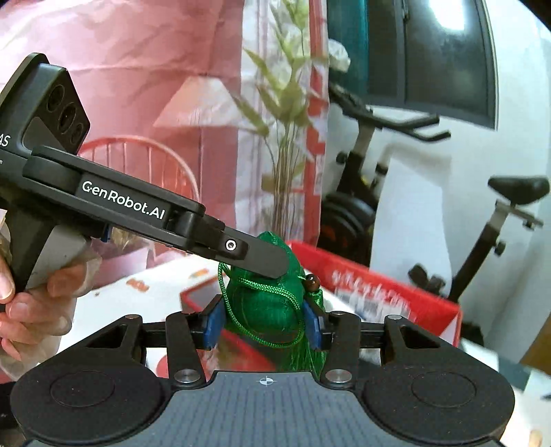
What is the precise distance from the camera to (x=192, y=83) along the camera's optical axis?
476 mm

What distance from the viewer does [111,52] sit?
0.327m

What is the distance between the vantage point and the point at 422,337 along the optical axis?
71 millimetres

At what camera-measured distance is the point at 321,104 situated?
2.548 feet

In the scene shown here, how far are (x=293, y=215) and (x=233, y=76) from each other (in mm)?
489

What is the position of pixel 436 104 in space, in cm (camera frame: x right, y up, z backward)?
(83.6, 65.9, -90.2)

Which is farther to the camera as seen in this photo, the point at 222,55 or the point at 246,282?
the point at 222,55

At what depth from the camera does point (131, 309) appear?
0.435 meters

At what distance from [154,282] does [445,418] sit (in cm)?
56.4

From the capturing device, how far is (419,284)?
66.4 cm

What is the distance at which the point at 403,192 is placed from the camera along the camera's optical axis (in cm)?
85.3

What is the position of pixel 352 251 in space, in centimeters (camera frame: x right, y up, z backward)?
(36.1, -4.1, -99.9)

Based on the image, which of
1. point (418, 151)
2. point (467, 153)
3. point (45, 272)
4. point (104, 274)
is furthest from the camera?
point (418, 151)

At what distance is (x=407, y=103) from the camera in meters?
1.007

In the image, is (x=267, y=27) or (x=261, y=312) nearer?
(x=261, y=312)

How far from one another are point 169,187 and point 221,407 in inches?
21.84

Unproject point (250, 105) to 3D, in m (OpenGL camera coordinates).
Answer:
(-0.034, 0.354, -0.604)

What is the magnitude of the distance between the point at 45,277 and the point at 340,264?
373mm

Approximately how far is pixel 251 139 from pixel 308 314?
618mm

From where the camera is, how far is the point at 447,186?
2.890 ft

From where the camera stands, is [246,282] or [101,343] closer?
[101,343]

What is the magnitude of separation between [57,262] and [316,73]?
2.890 ft

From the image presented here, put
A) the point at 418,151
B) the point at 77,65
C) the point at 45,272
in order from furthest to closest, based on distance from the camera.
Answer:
1. the point at 418,151
2. the point at 77,65
3. the point at 45,272
